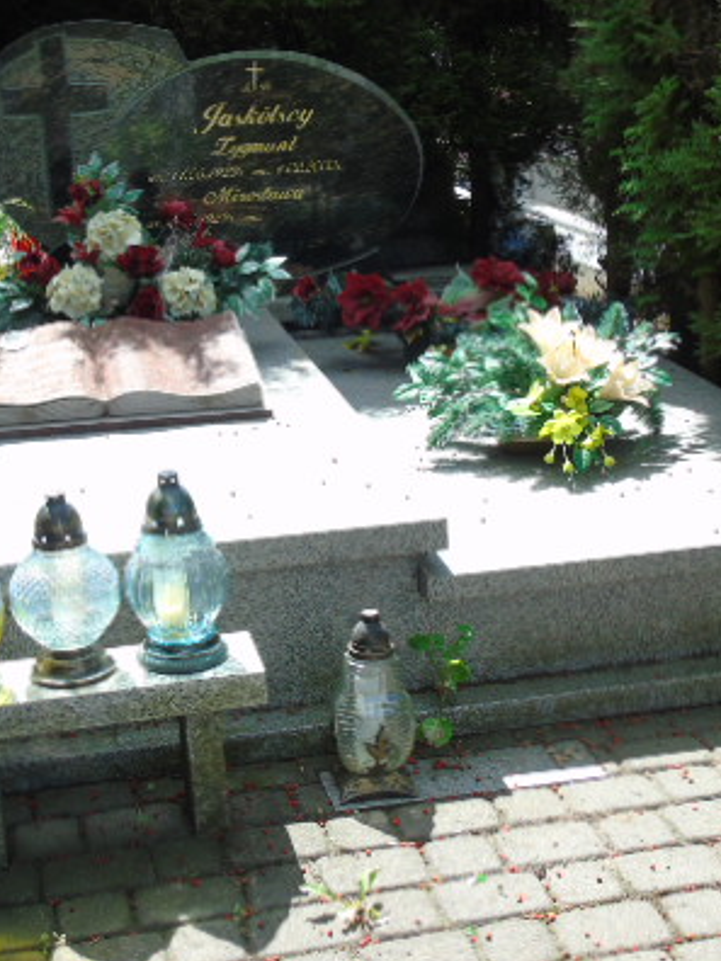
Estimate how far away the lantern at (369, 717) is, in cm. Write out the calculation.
Endpoints: (374, 608), (374, 801)
Physical size ≈ 34.1 cm
Size in pixels = 801 − 608 = 193 px
Focal length ≈ 1520 px
Depth = focal length × physical size / size in pixels = 1520 × 34.1 / 193 = 268.6 cm
